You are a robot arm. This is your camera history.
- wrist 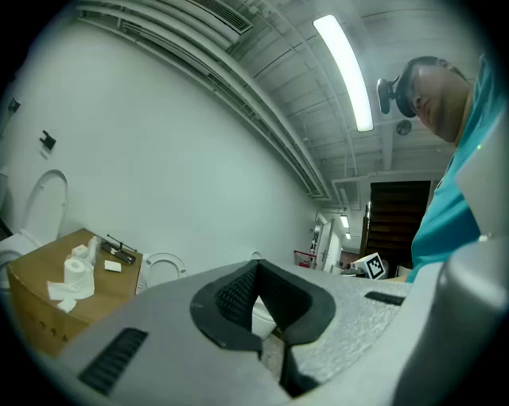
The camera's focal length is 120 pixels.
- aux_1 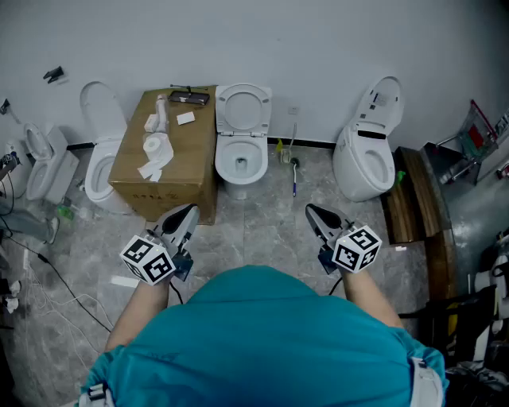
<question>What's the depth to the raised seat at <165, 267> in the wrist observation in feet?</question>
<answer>2.4 feet.</answer>
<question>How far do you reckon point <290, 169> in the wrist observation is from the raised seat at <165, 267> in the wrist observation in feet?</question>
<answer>7.6 feet.</answer>
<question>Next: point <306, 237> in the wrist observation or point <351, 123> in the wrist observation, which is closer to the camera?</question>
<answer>Point <351, 123> in the wrist observation.</answer>
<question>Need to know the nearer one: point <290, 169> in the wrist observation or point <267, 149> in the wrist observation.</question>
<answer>Point <267, 149> in the wrist observation.</answer>
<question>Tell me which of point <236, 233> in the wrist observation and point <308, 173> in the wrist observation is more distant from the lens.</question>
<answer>Point <308, 173> in the wrist observation.</answer>
